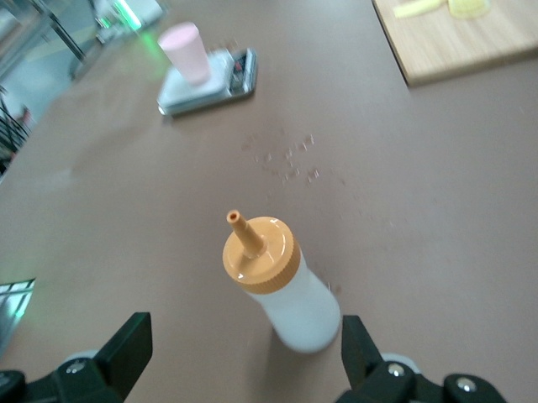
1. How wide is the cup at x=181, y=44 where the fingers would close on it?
2.6 in
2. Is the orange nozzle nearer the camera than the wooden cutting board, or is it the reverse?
The orange nozzle
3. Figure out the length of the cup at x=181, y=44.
4.7 in
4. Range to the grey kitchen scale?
25.0 in
